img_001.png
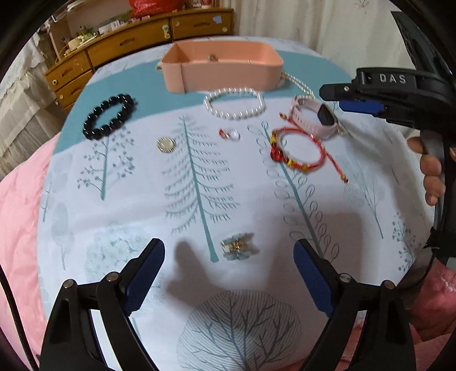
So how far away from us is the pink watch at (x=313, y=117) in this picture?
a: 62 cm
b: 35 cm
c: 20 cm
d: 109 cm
c
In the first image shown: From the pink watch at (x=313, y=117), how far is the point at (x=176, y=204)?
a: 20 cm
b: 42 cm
a
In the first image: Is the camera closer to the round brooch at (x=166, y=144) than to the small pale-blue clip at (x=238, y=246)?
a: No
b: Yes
a
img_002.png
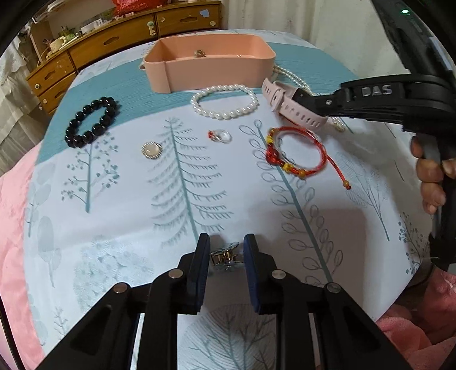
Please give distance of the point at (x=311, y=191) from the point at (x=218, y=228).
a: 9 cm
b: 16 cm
a
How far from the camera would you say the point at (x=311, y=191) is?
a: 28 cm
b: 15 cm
b
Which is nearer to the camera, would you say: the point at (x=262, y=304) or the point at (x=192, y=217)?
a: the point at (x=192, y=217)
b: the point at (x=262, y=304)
b
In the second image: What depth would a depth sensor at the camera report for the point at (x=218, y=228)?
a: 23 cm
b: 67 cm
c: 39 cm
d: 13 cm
d
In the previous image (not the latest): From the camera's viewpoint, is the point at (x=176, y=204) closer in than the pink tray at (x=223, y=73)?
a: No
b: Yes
b
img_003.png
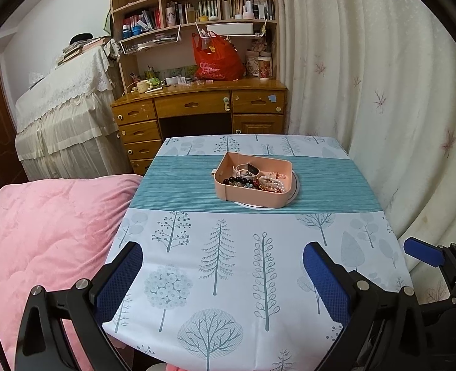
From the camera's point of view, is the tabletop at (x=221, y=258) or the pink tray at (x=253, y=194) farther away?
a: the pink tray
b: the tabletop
a
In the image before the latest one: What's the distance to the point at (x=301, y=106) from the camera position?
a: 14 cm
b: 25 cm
a
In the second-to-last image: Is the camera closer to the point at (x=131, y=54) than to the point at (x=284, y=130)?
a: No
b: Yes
a
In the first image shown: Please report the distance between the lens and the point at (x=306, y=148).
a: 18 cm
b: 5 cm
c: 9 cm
a
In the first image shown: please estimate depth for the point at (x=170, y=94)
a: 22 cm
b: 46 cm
a
